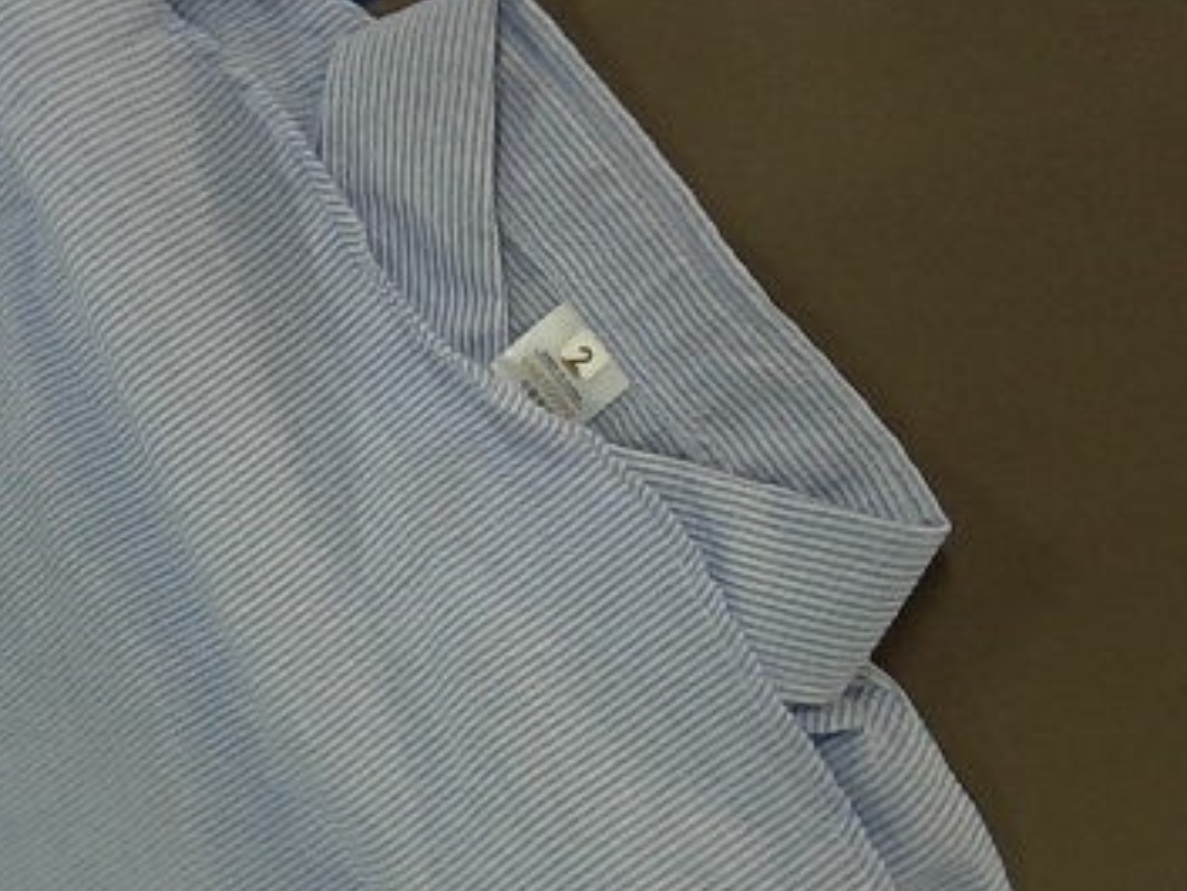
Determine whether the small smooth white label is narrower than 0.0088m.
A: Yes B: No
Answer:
B: No
